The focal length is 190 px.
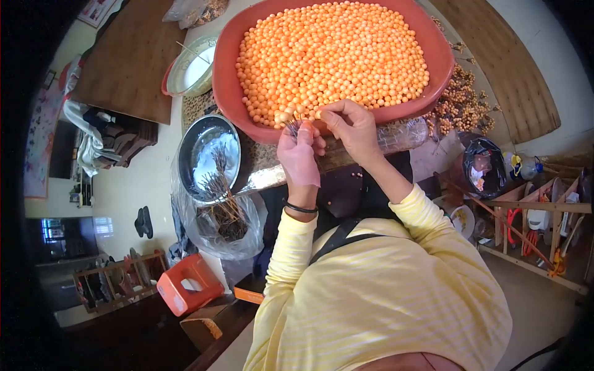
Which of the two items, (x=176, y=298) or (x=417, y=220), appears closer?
(x=417, y=220)

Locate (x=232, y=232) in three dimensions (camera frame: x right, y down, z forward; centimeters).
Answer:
(-40.6, 23.0, 85.1)

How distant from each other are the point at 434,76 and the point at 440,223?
0.303m

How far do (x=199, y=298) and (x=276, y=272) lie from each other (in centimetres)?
85.4

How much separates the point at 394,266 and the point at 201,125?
502 mm

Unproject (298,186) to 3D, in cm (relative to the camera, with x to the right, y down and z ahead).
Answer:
(-2.6, 0.1, 29.4)

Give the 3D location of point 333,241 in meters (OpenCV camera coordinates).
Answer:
(0.034, 0.105, 0.350)

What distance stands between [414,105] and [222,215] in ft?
2.925

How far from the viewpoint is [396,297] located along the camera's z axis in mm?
178

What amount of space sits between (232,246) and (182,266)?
412mm

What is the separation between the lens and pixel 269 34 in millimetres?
332

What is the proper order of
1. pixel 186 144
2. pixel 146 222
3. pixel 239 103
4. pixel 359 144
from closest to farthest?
pixel 359 144
pixel 239 103
pixel 186 144
pixel 146 222

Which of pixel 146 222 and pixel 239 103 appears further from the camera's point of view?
pixel 146 222

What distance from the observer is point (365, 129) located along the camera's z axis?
0.280 m

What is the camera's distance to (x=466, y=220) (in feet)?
2.119

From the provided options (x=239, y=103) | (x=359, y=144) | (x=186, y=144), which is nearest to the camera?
(x=359, y=144)

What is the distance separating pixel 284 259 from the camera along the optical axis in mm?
325

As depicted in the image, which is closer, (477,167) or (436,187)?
(477,167)

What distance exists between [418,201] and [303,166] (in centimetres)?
21.3

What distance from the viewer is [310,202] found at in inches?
12.29

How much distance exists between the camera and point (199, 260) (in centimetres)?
89.9

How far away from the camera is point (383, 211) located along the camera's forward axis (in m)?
0.455

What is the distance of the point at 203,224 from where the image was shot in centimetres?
74.7
